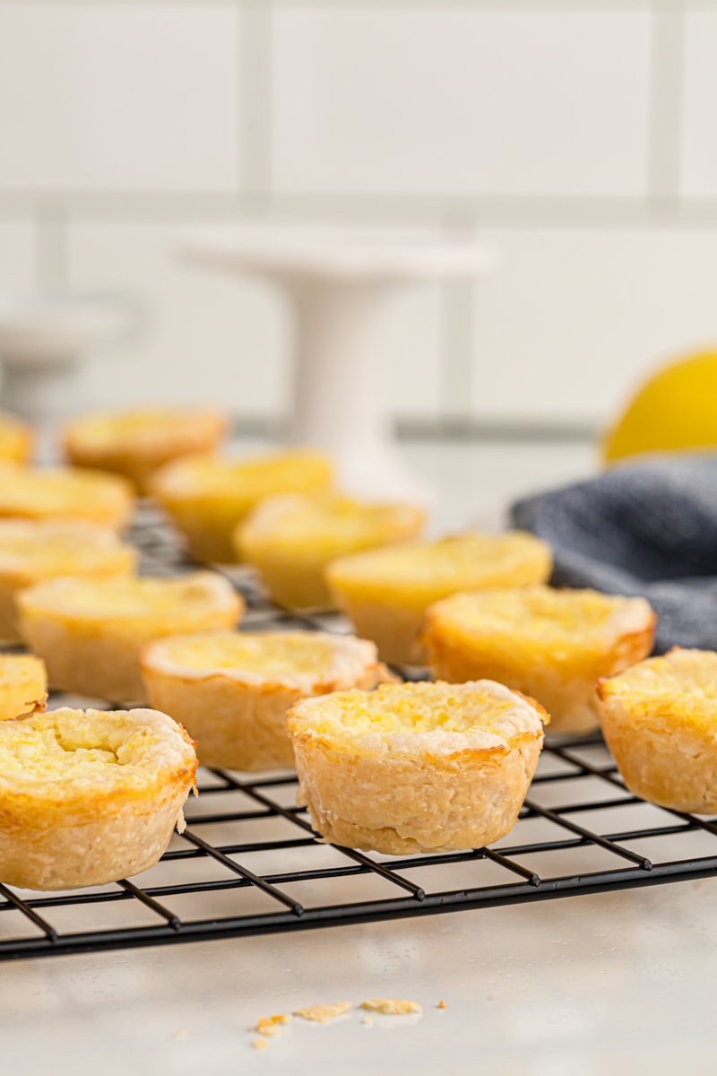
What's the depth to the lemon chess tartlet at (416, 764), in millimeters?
461 millimeters
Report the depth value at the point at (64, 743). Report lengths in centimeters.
46.7 centimeters
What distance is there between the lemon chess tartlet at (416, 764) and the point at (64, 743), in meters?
0.075 meters
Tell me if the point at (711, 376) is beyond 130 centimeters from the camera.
no
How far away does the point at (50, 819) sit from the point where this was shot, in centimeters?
44.8 centimeters
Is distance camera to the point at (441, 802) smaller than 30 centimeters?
no
